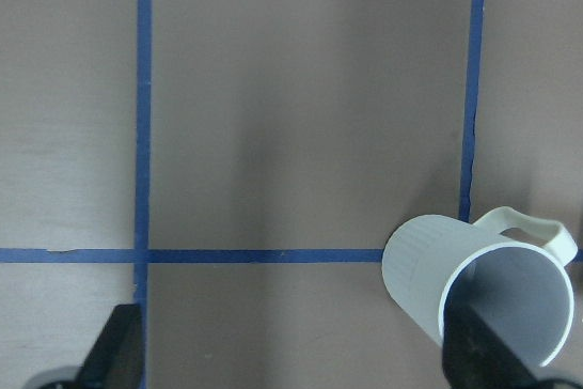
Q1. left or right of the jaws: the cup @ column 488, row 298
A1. Hmm, right.

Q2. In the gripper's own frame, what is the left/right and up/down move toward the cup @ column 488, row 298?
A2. It's 7 in right and 4 in down in the gripper's frame.

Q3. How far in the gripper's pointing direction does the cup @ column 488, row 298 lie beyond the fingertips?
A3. Around 8 in to go.

